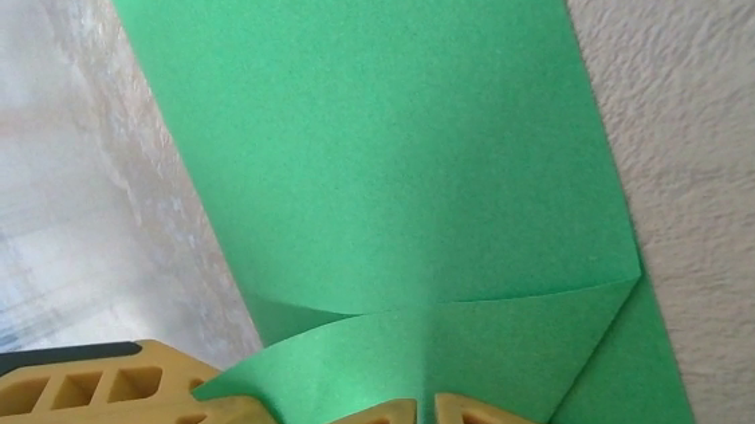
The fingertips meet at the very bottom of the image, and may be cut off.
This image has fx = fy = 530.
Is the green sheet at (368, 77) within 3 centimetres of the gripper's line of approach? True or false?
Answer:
False.
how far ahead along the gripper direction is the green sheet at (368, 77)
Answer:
Around 0.9 centimetres.
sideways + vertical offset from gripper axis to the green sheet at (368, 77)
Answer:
Left: 0.9 centimetres / up: 5.8 centimetres.
